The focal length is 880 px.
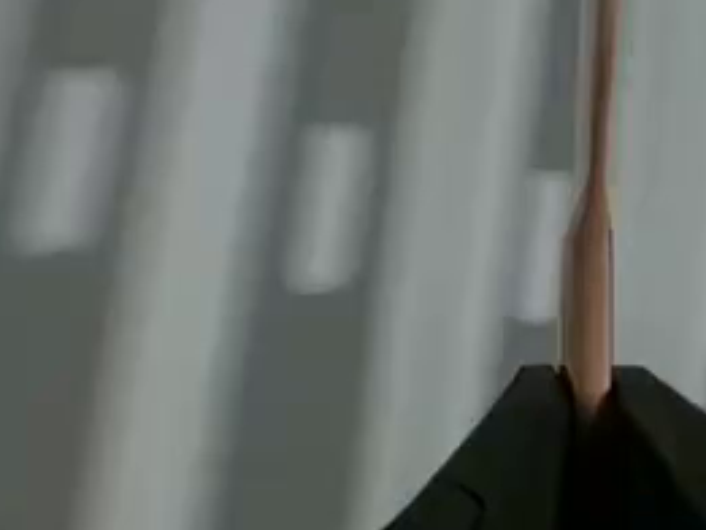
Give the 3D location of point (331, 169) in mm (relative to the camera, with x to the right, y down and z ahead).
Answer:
(-4, -21, 197)

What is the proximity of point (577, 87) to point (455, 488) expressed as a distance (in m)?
0.160

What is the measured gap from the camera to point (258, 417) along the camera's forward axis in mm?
194

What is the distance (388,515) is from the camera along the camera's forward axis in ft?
0.652

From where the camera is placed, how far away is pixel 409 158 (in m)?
0.201

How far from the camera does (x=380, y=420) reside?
19.9 centimetres

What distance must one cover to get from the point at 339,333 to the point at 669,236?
8.4 cm

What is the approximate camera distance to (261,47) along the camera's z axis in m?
0.193

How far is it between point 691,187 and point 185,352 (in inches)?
4.94

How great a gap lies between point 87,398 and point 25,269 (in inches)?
1.14

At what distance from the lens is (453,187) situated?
0.661ft

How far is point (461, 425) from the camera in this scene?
19.9cm

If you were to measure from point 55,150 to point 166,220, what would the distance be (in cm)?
2.6

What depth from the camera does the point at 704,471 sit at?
2.82 inches

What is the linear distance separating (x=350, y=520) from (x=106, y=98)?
0.342ft

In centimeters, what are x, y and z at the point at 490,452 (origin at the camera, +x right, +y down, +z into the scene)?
(1.3, 1.7, 7.8)

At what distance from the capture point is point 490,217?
0.663ft

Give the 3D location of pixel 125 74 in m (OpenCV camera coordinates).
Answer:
(-0.046, -0.040, 0.190)
